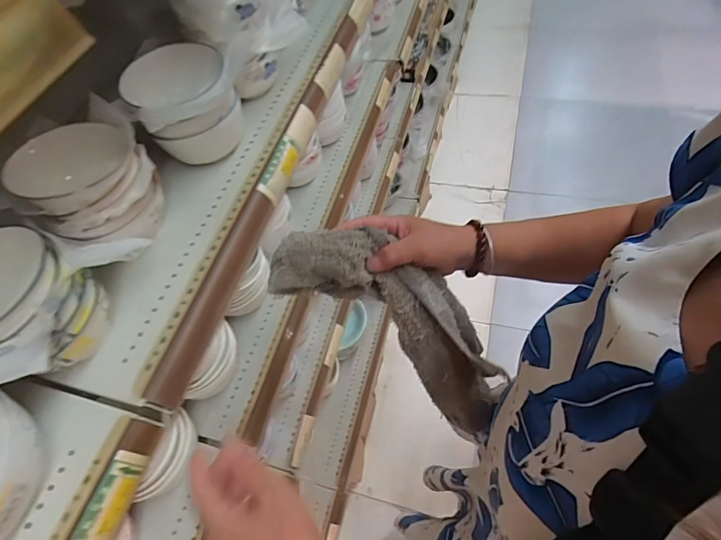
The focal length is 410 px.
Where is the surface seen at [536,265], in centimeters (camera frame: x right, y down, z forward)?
(18.5, -0.5, 43.1)

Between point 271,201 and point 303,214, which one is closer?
point 271,201

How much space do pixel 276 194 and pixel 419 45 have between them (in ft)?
3.93

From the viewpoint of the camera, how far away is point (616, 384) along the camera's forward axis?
8.71 inches

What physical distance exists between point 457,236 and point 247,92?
0.41 meters

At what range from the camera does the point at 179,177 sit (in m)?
0.55

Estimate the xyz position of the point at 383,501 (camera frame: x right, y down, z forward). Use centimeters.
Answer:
(6.4, 64.2, 113.7)

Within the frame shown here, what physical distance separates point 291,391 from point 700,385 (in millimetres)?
793

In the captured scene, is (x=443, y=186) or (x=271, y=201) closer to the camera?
(x=271, y=201)

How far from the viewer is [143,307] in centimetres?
45.6

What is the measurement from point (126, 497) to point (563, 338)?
0.40 metres

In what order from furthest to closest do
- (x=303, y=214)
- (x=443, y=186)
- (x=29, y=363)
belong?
(x=443, y=186) > (x=303, y=214) > (x=29, y=363)

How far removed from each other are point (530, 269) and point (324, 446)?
2.748 feet

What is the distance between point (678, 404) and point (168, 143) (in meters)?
0.56

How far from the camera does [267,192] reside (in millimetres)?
547

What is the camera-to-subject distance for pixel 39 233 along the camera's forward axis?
1.242 feet

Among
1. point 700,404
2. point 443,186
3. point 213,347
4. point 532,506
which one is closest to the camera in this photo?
point 700,404

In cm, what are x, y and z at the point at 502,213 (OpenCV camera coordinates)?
(58.0, -23.0, 167.0)

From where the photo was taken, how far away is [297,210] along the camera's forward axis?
80.5cm

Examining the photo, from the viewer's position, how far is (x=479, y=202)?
166.2 centimetres

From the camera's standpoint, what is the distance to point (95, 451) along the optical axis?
1.266ft

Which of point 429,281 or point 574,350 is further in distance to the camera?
point 429,281

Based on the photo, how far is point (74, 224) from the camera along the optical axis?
0.42 meters
